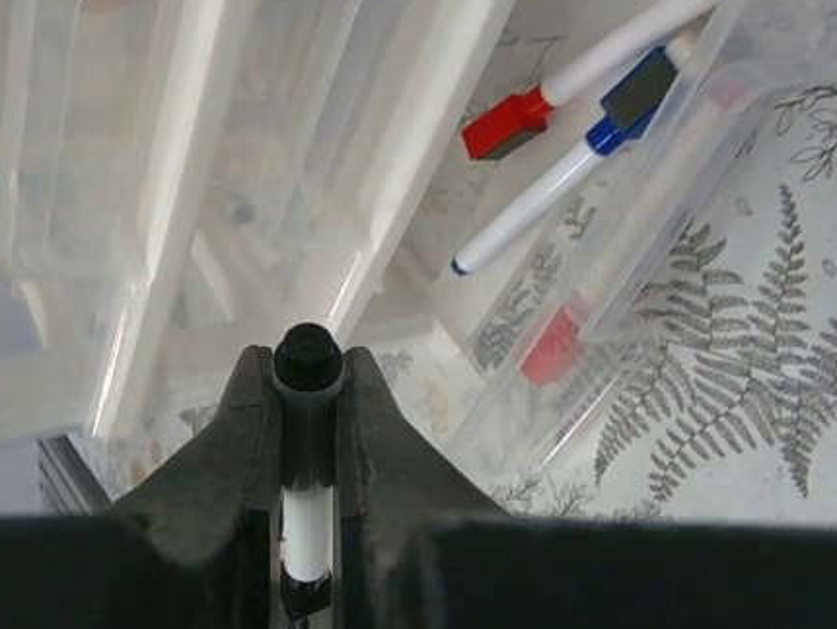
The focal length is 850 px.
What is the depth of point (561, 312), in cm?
26.8
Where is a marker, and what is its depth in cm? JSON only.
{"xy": [631, 104], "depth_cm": 21.9}
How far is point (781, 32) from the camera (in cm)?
20.4
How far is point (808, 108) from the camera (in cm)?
20.1
